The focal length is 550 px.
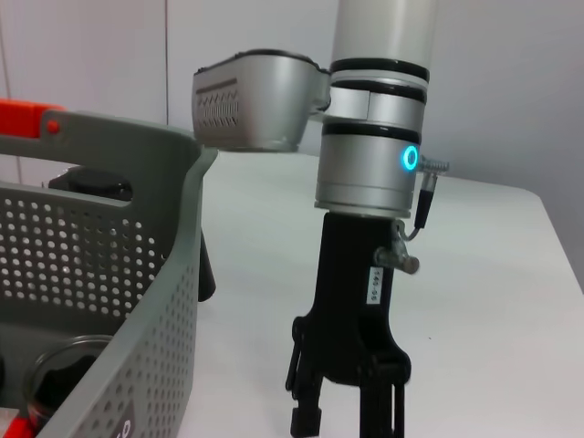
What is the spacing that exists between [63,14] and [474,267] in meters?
0.521

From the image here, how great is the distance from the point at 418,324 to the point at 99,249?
28.9 cm

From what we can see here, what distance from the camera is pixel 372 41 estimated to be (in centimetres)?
27.6

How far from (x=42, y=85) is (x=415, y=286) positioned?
0.437 m

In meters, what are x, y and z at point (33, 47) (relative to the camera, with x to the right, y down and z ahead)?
(-0.250, -0.174, 0.557)

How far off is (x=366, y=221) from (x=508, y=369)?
0.866 ft

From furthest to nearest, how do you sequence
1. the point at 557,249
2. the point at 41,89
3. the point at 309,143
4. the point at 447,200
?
the point at 309,143 → the point at 447,200 → the point at 557,249 → the point at 41,89

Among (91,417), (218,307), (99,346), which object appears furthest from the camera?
(218,307)

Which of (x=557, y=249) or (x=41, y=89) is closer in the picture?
(x=41, y=89)

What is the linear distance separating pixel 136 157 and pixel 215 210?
0.306 meters

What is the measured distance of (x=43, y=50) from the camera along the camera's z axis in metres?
0.572

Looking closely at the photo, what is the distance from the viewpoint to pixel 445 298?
1.819 feet

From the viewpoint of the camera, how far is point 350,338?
0.961ft

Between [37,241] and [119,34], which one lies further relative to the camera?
[119,34]

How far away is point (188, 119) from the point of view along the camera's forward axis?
2.997ft

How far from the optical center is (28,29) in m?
0.546

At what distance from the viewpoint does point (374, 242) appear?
11.42 inches

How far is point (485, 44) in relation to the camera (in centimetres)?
77.7

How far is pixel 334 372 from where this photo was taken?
29.9cm

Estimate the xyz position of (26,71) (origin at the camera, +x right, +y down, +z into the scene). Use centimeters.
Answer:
(-25.5, -14.9, 55.3)

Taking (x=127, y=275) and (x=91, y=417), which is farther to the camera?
(x=127, y=275)

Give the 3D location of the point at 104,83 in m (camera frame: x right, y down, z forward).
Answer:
(-0.228, -0.176, 0.706)

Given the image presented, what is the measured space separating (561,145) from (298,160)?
15.13 inches
